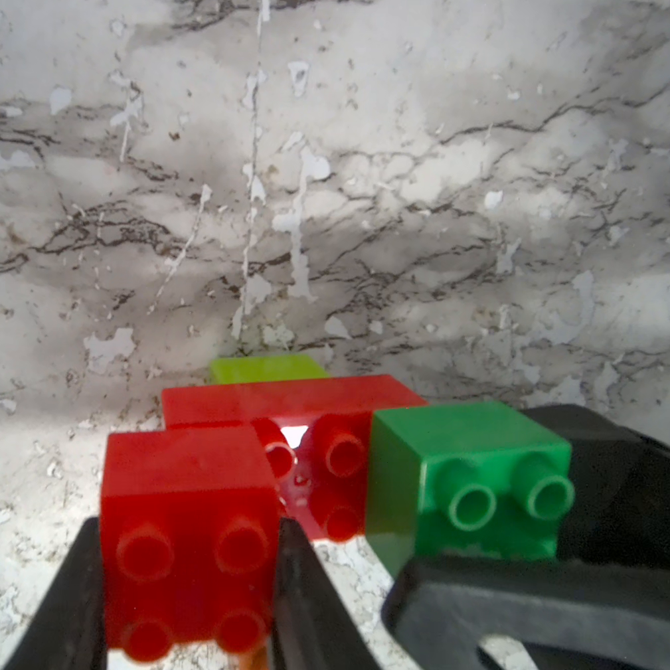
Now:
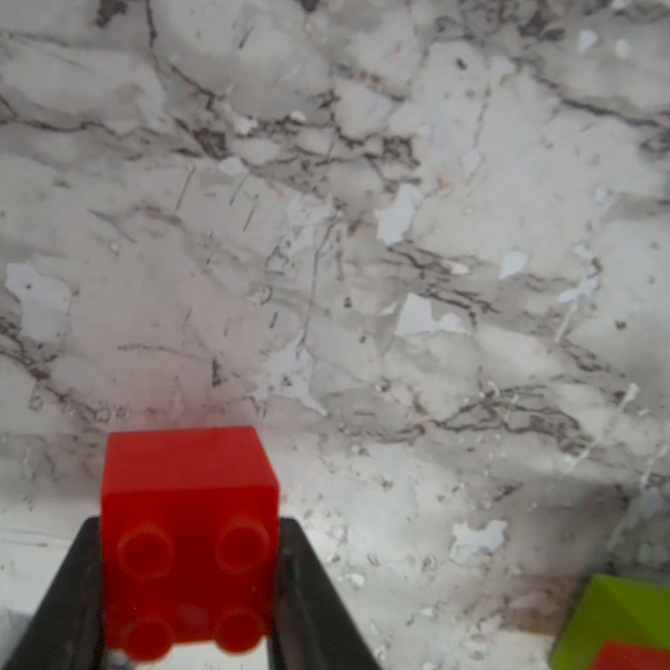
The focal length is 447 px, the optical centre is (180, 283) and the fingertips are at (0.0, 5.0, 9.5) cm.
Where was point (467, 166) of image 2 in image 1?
out of view
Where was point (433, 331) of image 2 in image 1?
[6, 168]
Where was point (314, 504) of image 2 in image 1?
out of view
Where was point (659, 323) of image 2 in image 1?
[209, 129]
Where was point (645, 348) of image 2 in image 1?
[204, 152]
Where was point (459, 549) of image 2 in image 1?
[96, 360]
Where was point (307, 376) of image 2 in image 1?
out of view
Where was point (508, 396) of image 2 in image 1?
[94, 214]
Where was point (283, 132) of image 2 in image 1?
out of view
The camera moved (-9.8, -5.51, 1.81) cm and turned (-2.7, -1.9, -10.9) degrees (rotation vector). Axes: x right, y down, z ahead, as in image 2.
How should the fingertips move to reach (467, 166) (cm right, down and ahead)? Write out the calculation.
In image 1: out of view, so can't triangulate
Depth ≈ 10.1 cm
Right of the camera = (x − centre x) × depth ÷ focal length = (467 − 180) × 10.1 ÷ 447 = 6.5 cm
Down from the camera = (y − centre y) × depth ÷ focal length = (166 − 283) × 10.1 ÷ 447 = -2.6 cm
From the fingertips = (right, down, depth) − fingertips = (6.5, -2.6, 10.1) − (0.0, 5.0, 9.5) = (6.5, -7.6, 0.6) cm
Between the fingers? no
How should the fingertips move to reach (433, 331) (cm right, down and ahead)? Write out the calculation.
In image 1: (6, 168)
Lens distortion: small
With the camera's turn undone = (6, 168) rotated by (2.7, 1.9, 10.9) degrees = (47, 117)
Disparity in x = 47 − 433 = -386 px
Pixels from centre = 47 − 180 = -133 px
Depth = (focal length × move right − pixels from centre × move ahead) ÷ disparity = (447 × (-9.8) − (-133) × 1.81) ÷ (-386) = (-4380.6 − (-240.73)) ÷ (-386) = -4139.87 ÷ (-386) = 10.7 cm
Right of the camera ≈ 6.1 cm
Down from the camera ≈ 1.0 cm
From the fingertips = (right, down, depth) − fingertips = (6.1, 1.0, 10.7) − (0.0, 5.0, 9.5) = (6.1, -4.0, 1.2) cm
Between the fingers? no
